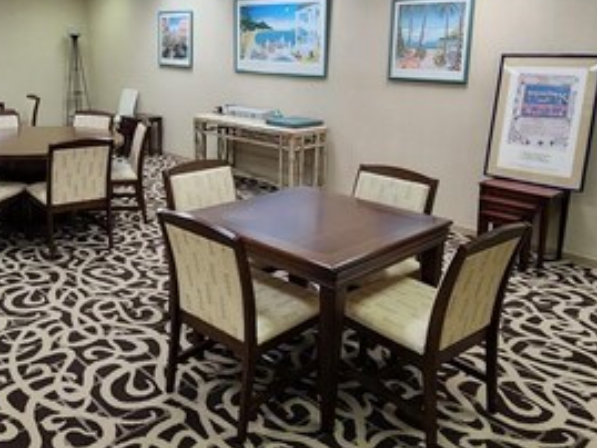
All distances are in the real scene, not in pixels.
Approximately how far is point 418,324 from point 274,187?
404 cm

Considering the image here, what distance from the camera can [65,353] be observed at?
9.77 feet

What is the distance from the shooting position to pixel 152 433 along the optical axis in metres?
2.49

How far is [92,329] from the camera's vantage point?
3231 millimetres

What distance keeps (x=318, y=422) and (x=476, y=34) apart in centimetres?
356

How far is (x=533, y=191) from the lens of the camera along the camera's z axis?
14.8ft

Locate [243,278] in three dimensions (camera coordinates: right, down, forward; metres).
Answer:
(-0.24, 0.20, 2.26)

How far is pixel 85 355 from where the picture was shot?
298cm

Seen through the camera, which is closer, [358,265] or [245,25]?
[358,265]

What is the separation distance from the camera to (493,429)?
9.03 feet

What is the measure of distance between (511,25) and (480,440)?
11.0 ft

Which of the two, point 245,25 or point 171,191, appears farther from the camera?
point 245,25

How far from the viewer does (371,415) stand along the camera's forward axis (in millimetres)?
2773

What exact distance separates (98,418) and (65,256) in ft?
6.49

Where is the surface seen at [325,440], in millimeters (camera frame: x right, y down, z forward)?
(78, 878, 2581)

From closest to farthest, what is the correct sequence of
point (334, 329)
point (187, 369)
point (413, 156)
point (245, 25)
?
point (334, 329) < point (187, 369) < point (413, 156) < point (245, 25)

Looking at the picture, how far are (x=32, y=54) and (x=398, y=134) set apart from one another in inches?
241

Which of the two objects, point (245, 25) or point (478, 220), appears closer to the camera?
point (478, 220)

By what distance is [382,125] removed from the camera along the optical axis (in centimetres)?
564

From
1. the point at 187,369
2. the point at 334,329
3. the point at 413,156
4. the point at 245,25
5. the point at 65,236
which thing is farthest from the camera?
the point at 245,25

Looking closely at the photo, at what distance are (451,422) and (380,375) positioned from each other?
38cm

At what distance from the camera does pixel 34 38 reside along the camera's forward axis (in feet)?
27.0

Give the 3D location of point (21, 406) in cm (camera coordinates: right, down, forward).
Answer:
(-127, 81, 255)
